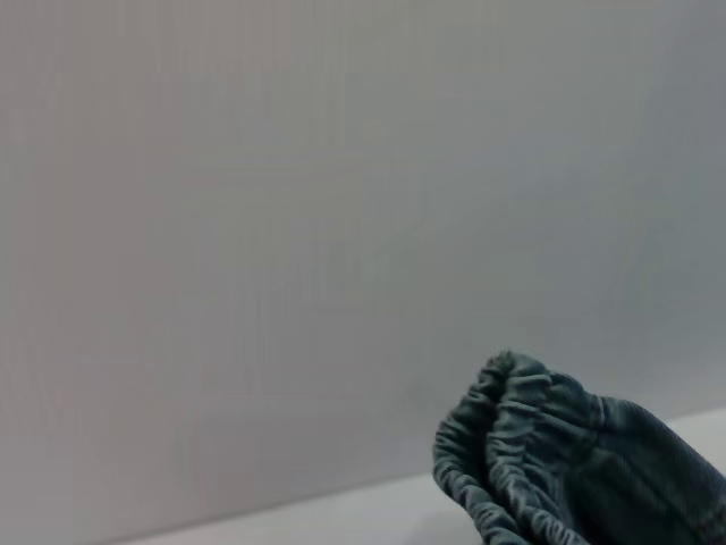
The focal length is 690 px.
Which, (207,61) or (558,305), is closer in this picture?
(207,61)

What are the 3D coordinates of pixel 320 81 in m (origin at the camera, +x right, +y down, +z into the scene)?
(-0.014, -0.079, 0.281)

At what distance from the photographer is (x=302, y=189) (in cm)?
30.4

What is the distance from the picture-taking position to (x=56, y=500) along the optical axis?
354 millimetres

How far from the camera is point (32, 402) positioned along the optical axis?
12.70 inches

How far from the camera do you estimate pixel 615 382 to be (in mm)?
422

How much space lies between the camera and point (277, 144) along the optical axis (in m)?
0.29

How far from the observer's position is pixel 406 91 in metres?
0.29

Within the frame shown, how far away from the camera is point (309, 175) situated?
30.1cm

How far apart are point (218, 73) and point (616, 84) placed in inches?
7.02

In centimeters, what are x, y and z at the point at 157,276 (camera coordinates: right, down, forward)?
(-8.8, 0.0, 30.7)

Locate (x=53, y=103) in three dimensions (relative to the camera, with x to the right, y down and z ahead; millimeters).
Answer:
(-112, -64, 260)

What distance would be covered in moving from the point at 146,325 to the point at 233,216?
0.07m

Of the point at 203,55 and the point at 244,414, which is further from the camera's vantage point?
the point at 244,414

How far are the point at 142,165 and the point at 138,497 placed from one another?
0.19 m

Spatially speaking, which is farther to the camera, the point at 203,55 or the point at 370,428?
the point at 370,428

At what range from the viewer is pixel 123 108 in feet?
0.88

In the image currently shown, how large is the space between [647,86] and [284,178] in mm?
173

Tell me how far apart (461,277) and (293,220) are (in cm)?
9.6

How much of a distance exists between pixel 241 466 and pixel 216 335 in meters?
0.09

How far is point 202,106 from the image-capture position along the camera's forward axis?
274 millimetres
